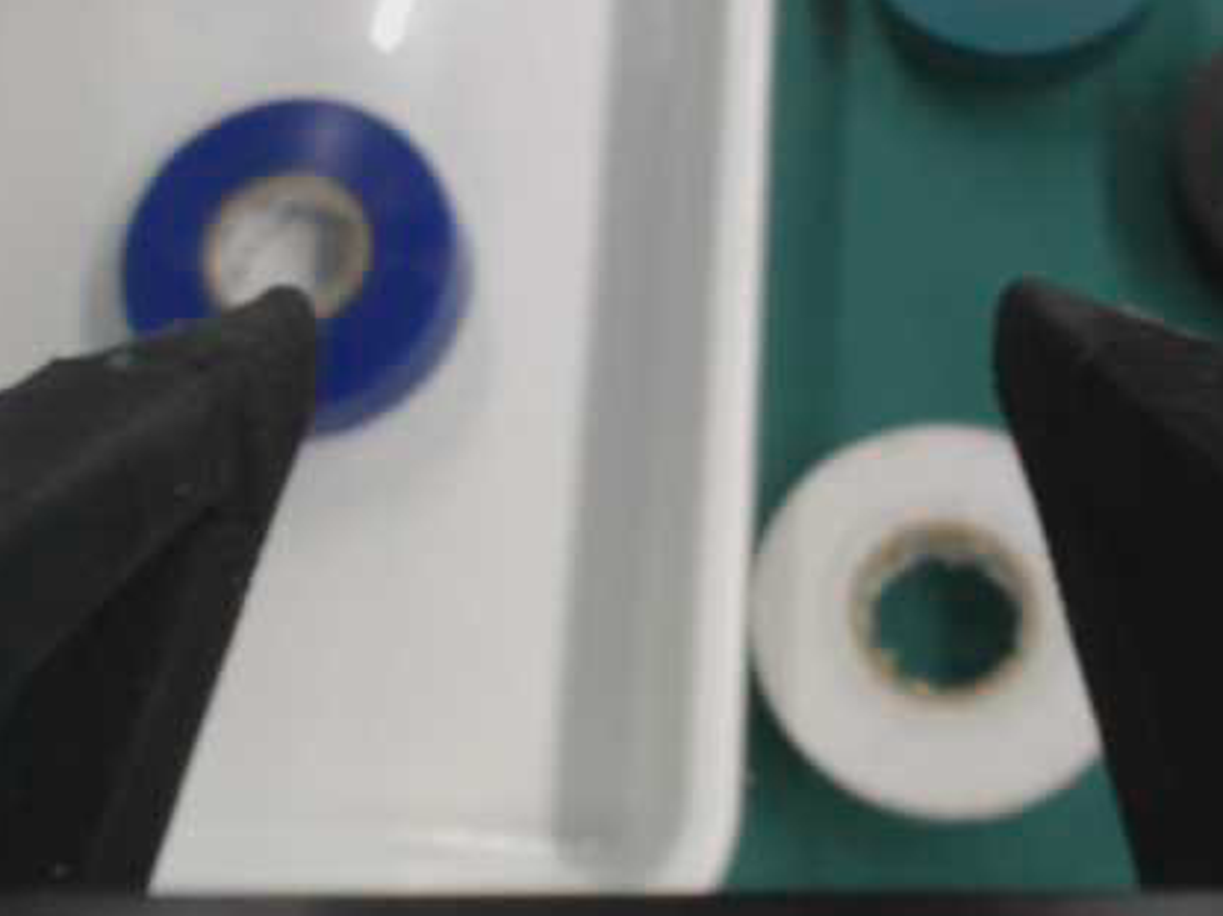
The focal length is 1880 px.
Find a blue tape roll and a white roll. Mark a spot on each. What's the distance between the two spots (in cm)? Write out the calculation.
Blue tape roll: at (287, 175), depth ≈ 41.1 cm
White roll: at (982, 749), depth ≈ 35.4 cm
Difference across the image ≈ 18.0 cm
Depth difference = 41.1 − 35.4 = 5.7 cm
Total distance = √(difference across the image² + depth difference²) = √(18.0² + 5.7²) = 18.9 cm
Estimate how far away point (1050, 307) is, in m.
0.15
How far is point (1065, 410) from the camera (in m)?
0.15
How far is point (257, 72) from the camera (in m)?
0.45
